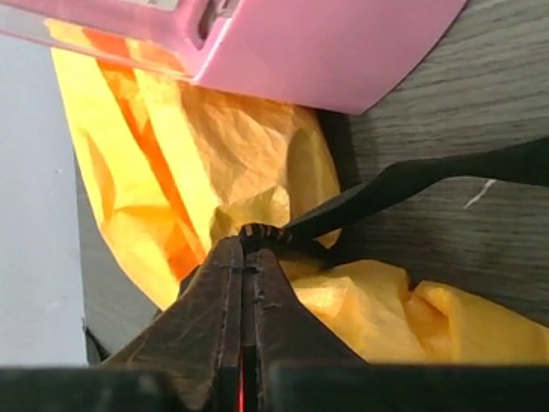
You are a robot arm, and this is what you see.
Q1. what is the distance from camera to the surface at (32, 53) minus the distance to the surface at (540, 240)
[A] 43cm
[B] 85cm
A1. [A]

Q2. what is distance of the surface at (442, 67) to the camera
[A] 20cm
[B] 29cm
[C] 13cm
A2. [A]

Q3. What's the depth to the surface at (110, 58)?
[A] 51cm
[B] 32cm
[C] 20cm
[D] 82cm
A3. [C]

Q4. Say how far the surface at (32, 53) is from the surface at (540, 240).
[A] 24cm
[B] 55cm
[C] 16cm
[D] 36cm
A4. [B]

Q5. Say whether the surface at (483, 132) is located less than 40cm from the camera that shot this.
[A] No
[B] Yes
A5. [B]

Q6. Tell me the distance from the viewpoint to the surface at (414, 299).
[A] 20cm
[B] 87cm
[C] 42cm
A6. [A]

